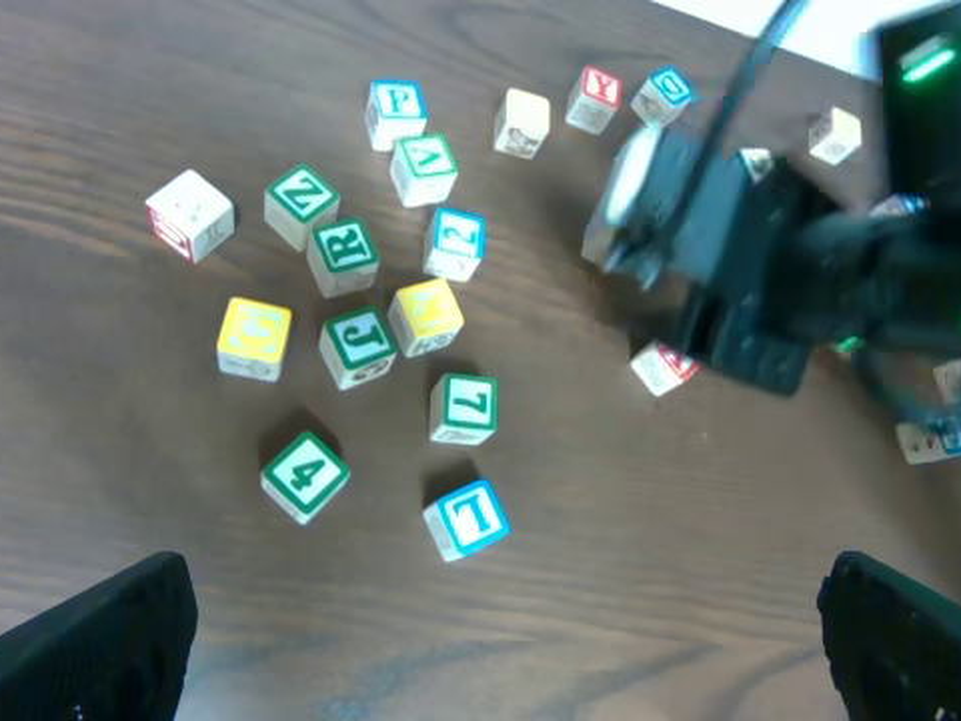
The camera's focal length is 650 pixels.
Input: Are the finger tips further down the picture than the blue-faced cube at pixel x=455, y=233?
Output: yes
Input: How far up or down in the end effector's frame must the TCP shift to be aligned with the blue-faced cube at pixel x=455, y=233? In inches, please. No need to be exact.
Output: down: 1 in
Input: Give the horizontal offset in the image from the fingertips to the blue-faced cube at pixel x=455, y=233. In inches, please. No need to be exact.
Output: left: 1 in
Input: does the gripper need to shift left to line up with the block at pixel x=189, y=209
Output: yes
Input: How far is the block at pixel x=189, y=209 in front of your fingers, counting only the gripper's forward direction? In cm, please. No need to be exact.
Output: 26 cm
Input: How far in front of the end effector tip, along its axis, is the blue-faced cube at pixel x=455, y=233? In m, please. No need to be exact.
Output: 0.31 m
